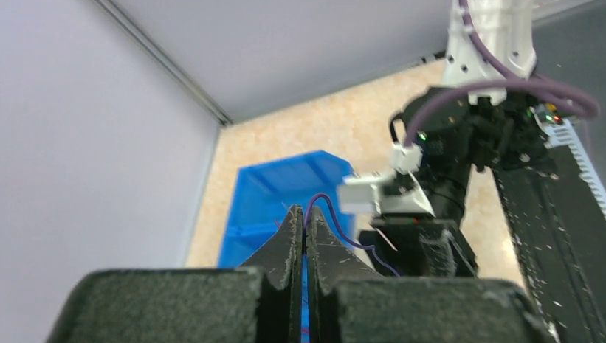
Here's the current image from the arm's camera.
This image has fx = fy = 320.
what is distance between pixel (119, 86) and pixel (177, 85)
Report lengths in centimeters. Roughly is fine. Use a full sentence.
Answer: Measured point to point, pixel (119, 86) and pixel (177, 85) are 19 cm apart.
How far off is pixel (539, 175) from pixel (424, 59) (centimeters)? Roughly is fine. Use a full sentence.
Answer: Taking depth into account, pixel (424, 59) and pixel (539, 175) are 42 cm apart.
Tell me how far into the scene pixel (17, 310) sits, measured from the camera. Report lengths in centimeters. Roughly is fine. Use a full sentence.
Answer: Measured from the camera, pixel (17, 310) is 52 cm away.
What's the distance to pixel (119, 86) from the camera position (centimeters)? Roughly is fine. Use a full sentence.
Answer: Relative to the camera, pixel (119, 86) sits at a depth of 77 cm.
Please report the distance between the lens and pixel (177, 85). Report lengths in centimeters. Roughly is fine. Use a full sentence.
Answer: Relative to the camera, pixel (177, 85) sits at a depth of 94 cm.
